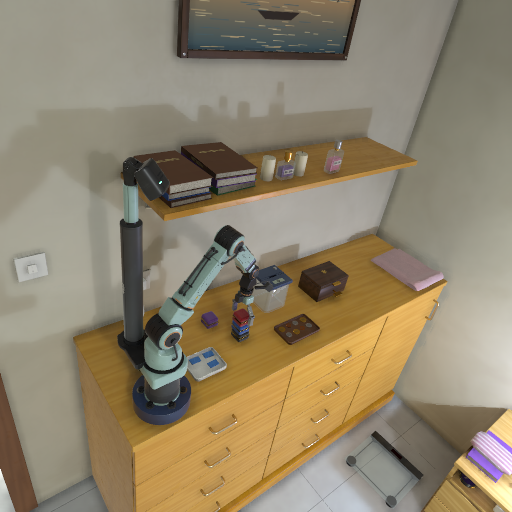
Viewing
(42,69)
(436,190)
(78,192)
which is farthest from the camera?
(436,190)

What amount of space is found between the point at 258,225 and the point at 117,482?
3.481ft

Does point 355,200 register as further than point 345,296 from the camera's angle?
Yes

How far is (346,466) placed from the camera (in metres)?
2.144

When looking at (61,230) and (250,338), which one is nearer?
(61,230)

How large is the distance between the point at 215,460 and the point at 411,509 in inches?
43.28

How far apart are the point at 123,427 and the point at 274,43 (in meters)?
1.208

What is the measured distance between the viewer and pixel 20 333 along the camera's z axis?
131.2cm

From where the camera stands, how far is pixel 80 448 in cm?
178.3

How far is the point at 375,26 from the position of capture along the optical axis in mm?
1543

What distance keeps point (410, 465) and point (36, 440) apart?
5.701 feet

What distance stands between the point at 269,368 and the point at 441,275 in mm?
1056

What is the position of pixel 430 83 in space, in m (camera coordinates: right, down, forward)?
(0.784, -0.775, 1.926)

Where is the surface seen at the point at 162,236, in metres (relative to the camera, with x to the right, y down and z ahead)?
(-0.317, -0.066, 1.453)

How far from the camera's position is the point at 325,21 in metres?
1.376

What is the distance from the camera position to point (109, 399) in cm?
126.4

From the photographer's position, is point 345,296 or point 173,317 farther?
point 345,296

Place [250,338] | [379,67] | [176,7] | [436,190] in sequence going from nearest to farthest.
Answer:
[176,7]
[250,338]
[379,67]
[436,190]

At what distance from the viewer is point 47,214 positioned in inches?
45.90

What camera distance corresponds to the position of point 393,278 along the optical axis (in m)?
2.005

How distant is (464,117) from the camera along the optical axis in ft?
6.057

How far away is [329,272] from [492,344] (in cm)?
88.3

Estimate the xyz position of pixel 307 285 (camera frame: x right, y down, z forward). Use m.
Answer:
(0.216, 0.123, 1.794)
